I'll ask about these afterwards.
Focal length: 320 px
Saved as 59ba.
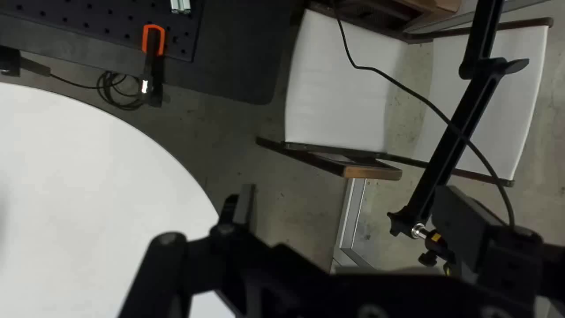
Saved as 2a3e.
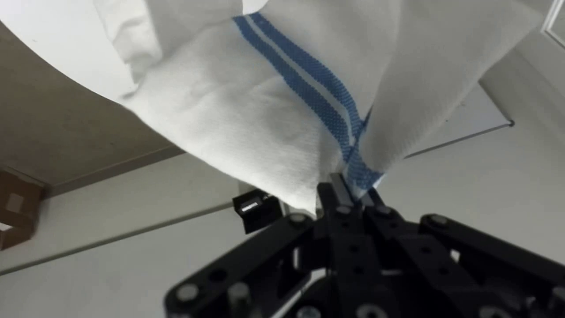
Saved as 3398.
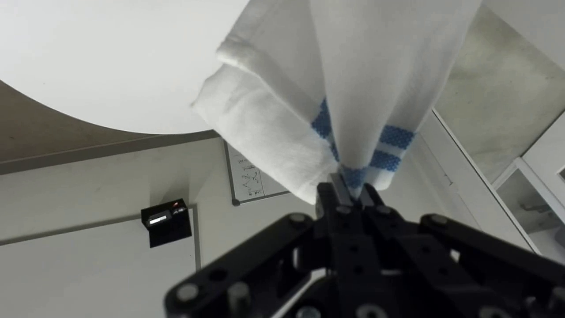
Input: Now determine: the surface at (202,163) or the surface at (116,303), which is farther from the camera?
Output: the surface at (202,163)
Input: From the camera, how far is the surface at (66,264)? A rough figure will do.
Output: 148 centimeters
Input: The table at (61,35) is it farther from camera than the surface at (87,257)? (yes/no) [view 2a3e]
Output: no
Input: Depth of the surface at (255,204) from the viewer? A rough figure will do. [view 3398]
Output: 164 centimeters
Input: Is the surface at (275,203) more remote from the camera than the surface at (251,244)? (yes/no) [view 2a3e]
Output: yes
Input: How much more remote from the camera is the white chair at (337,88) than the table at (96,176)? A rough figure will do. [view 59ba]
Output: 45 centimeters
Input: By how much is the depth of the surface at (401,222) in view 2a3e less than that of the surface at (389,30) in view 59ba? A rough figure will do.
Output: 92 centimeters
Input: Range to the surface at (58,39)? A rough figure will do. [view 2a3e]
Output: 66 centimeters
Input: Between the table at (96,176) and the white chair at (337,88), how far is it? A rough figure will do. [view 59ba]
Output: 73 centimeters
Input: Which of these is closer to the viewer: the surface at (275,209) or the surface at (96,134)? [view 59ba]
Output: the surface at (96,134)
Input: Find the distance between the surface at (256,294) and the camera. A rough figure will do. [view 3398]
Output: 10 centimeters
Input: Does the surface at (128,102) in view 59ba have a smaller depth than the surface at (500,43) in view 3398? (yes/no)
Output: yes
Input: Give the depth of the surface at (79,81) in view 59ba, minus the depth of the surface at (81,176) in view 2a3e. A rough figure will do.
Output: -75 centimeters
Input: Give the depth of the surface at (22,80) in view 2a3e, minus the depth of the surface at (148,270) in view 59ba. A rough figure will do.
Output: 135 centimeters
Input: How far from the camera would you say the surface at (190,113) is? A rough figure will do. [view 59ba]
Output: 137 centimeters
